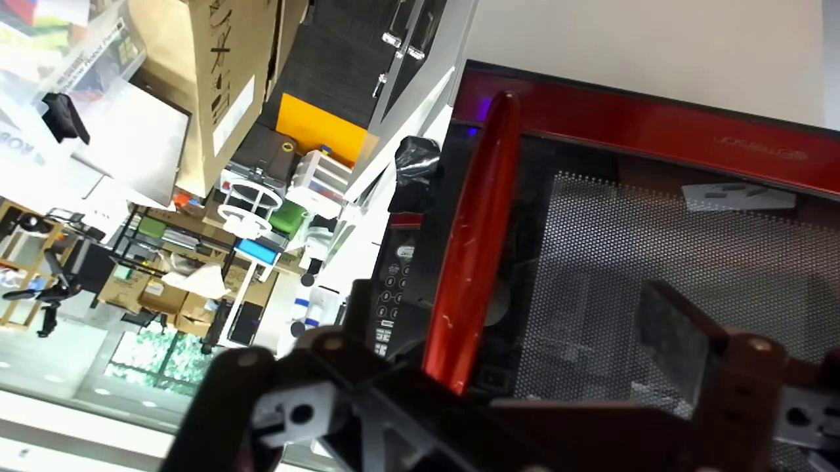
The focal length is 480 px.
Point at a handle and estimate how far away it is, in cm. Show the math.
Pixel: (472, 262)
Edge pixels: (449, 235), (502, 247)
Size in the image = √((502 − 449)² + (247 − 235)²) = 54 px
Actual size ≈ 2.7 cm
Depth = focal length × actual size / size in the image = 480 × 2.7 / 54 = 24.0 cm
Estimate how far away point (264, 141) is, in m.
2.811
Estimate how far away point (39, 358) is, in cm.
421.9
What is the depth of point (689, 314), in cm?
13.4
